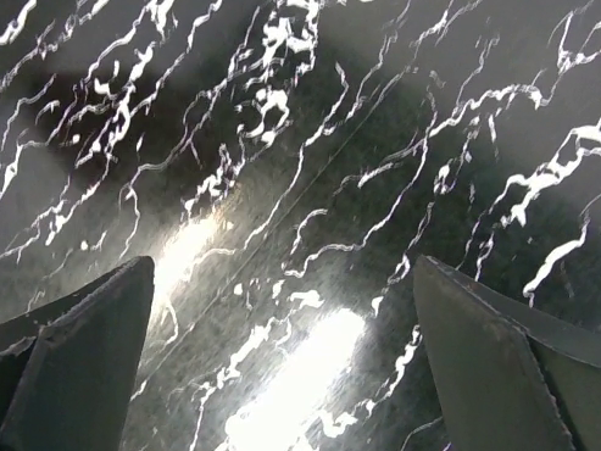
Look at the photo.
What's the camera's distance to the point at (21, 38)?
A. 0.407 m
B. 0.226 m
A
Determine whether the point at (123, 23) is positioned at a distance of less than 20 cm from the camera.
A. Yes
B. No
B
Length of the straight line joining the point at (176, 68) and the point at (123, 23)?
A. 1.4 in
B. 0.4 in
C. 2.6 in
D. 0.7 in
C
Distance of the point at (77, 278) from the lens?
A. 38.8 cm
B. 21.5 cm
A
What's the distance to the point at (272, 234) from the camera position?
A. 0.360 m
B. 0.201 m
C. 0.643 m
A
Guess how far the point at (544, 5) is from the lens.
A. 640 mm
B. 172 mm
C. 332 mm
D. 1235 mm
C
